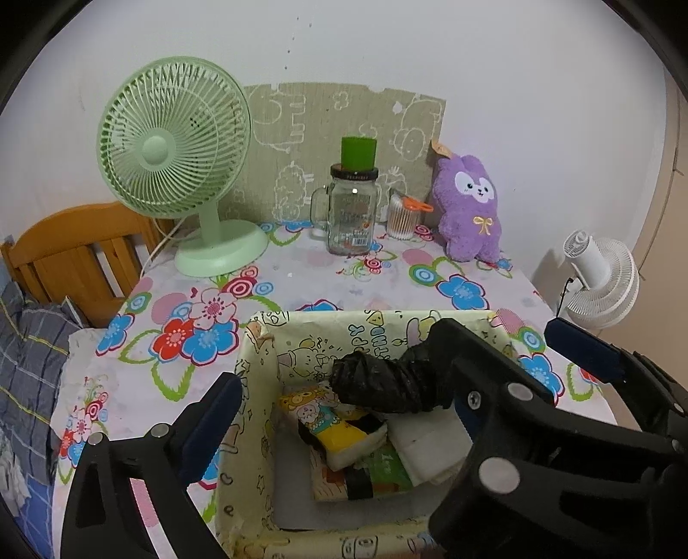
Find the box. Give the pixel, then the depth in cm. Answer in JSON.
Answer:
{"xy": [258, 366], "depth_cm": 16.7}

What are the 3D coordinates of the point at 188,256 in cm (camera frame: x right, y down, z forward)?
(-25.7, -7.1, 37.1)

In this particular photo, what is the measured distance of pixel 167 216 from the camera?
0.278m

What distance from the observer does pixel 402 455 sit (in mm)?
163

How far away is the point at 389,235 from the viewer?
49.4 cm

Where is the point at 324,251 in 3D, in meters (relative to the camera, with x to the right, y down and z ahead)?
(-0.036, -0.082, 0.436)

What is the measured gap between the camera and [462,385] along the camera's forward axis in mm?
63

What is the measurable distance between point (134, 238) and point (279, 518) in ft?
2.090

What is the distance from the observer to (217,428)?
0.083 meters

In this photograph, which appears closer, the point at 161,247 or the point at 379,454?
the point at 379,454

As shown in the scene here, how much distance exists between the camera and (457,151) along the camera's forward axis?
1.469 feet

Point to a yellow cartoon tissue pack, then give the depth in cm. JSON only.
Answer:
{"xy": [327, 422], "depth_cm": 16.2}

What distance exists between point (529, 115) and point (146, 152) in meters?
0.704

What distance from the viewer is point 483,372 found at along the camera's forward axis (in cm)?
6.3

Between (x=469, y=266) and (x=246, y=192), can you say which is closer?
(x=469, y=266)

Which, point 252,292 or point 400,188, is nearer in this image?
point 252,292

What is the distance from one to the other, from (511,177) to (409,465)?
2.045ft

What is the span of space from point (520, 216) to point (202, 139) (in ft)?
2.279

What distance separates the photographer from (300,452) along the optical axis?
7.42 inches
